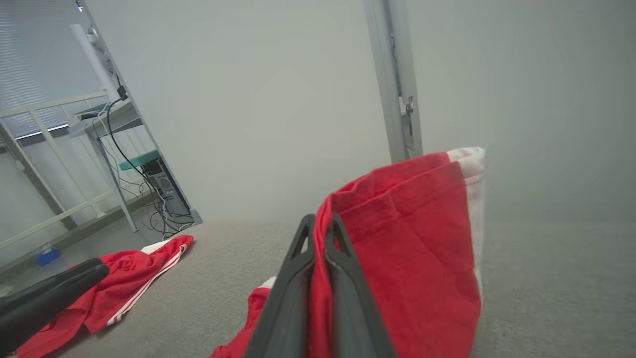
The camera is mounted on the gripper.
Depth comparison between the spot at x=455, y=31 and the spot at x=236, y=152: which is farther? My answer is the spot at x=236, y=152.
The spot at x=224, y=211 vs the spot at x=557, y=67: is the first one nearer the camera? No.
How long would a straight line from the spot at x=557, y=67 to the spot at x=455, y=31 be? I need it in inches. Approximately 7.0 in.
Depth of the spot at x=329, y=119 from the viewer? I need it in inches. Its depth is about 24.9 in.
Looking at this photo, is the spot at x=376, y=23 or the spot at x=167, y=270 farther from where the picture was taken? The spot at x=376, y=23, it's more distant.
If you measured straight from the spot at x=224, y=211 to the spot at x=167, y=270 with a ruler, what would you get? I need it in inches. ~26.9 in
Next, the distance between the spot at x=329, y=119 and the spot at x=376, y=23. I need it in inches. Just about 8.9 in.
